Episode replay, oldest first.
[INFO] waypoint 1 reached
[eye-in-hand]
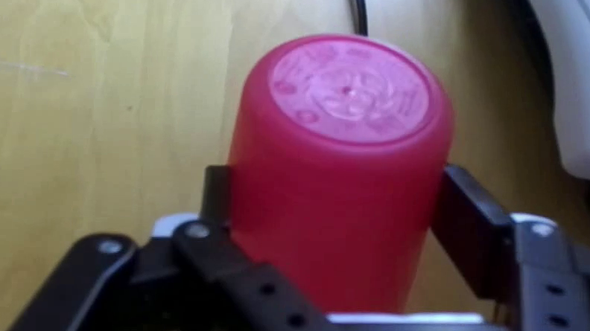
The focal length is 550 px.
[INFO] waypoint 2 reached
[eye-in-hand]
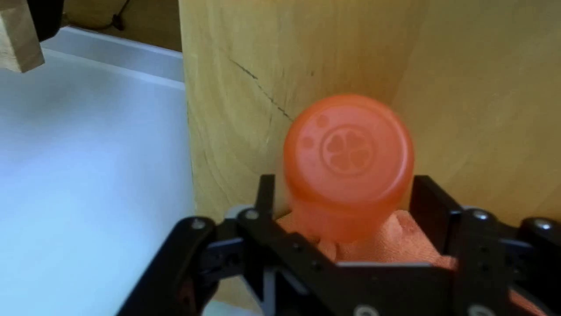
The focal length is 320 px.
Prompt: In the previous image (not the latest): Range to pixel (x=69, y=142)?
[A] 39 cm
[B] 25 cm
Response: B

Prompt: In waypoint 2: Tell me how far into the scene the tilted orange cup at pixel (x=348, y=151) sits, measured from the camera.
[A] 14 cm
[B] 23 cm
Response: A

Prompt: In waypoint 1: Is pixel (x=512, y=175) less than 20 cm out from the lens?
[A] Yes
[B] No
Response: B

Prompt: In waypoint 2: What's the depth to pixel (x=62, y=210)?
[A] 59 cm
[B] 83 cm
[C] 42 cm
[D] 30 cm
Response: A

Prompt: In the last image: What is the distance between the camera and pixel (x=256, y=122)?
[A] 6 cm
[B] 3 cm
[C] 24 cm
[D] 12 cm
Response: C

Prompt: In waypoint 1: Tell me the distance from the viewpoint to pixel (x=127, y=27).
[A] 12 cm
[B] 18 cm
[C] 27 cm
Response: C

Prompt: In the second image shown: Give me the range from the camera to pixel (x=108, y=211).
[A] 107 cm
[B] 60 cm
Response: B

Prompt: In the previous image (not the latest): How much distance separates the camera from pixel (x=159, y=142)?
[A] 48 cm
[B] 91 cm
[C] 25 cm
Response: C

